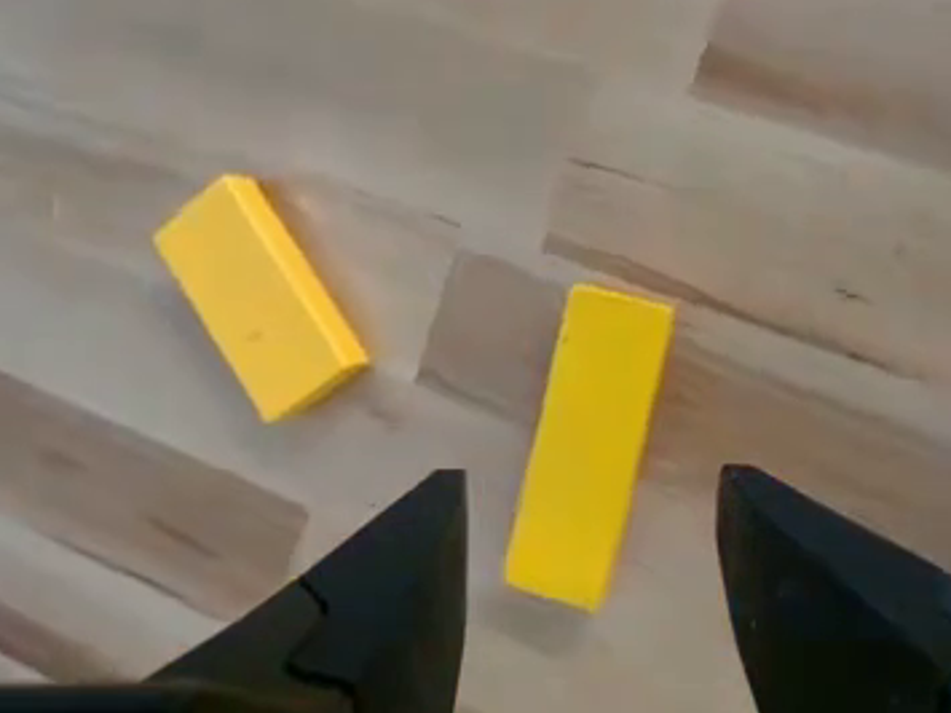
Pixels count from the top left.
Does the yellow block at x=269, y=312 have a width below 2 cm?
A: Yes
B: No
B

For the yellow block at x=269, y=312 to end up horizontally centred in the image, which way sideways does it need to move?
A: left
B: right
B

